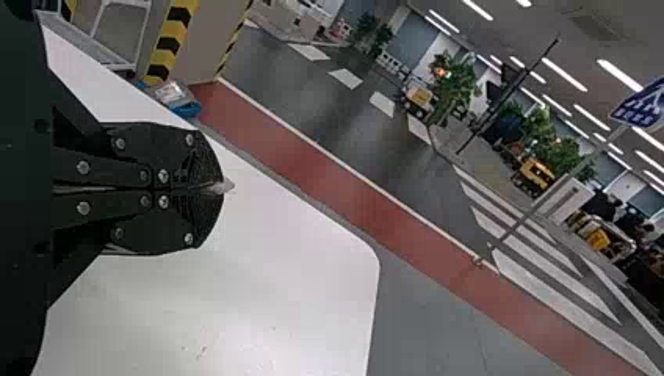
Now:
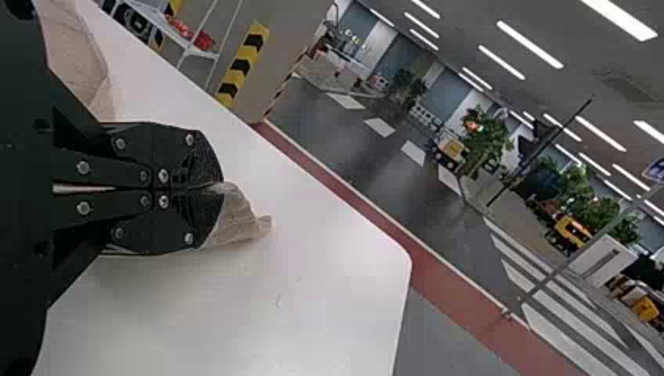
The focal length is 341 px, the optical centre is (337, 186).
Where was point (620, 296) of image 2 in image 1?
[577, 230]
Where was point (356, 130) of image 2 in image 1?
[322, 83]
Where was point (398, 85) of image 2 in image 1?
[363, 32]
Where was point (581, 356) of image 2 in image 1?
[545, 291]
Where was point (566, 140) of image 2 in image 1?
[531, 83]
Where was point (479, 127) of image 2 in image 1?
[447, 74]
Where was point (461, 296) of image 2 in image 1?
[434, 249]
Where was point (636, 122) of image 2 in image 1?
[599, 62]
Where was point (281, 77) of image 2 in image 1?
[232, 27]
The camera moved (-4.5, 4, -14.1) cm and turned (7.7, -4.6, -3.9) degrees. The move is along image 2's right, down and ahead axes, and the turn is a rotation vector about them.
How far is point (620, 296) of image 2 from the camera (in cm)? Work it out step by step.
In image 1: (577, 230)
Lens distortion: small
Corrected for the turn = (577, 230) rotated by (-7.7, 4.6, 3.9) degrees = (624, 301)
Parallax in y = 301 - 296 = 5 px, too small to triangulate
Estimated depth ~ 662.0 cm
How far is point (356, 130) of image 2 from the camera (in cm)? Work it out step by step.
In image 1: (322, 83)
Lens distortion: small
Corrected for the turn = (322, 83) rotated by (-7.7, 4.6, 3.9) degrees = (355, 131)
Parallax in x = 355 - 356 = -1 px, too small to triangulate
Estimated depth ~ 556.5 cm
